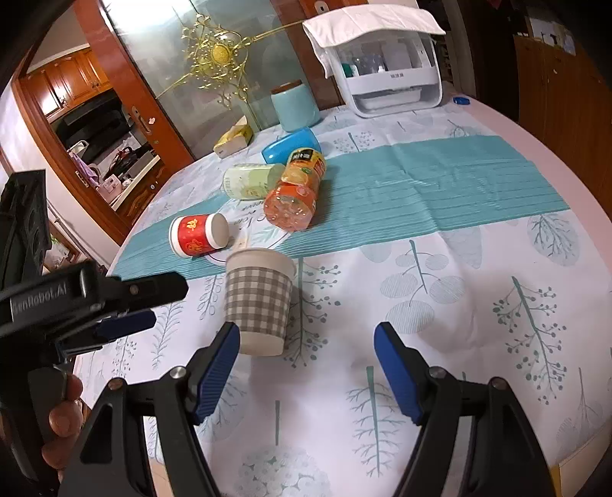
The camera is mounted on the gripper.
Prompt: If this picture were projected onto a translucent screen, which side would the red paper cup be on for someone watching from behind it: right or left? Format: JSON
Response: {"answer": "right"}

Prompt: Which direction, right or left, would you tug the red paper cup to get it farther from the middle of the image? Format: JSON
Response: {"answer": "left"}

